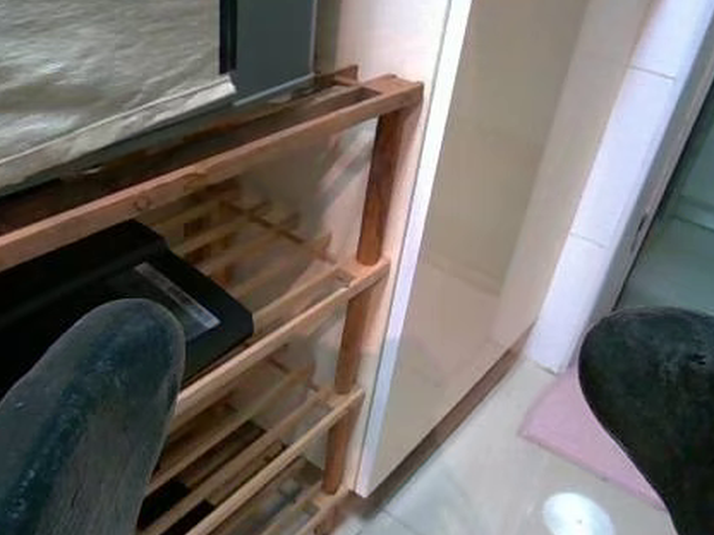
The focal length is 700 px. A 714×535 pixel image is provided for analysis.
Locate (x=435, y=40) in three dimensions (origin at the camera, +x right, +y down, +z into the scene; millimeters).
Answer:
(64, -188, 588)

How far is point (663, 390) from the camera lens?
3.32 inches

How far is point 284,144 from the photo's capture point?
0.483 meters

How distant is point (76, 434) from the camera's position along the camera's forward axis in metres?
0.066

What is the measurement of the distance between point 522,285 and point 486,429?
25.0 centimetres

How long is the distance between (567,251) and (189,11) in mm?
905

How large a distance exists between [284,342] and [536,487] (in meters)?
0.617

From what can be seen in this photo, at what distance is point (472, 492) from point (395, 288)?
45.5cm

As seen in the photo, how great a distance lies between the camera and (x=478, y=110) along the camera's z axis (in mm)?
660

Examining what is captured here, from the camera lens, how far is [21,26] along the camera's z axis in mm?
313

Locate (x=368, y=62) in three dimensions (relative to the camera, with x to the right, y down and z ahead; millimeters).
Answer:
(9, -181, 625)

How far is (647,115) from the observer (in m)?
1.033

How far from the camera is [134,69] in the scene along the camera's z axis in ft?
1.225

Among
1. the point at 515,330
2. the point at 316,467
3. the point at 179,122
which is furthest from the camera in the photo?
the point at 515,330

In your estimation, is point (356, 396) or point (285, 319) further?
point (356, 396)

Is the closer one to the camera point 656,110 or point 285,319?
point 285,319

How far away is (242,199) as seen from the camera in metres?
0.794

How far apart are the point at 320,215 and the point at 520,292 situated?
1.502 ft

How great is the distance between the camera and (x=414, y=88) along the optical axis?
1.958 ft

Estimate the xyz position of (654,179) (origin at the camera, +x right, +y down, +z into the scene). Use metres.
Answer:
(0.472, -0.140, 1.127)

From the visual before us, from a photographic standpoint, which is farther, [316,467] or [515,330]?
[515,330]

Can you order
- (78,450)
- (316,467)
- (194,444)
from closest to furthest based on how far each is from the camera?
(78,450) < (194,444) < (316,467)

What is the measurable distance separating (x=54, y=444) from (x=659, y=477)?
72 millimetres
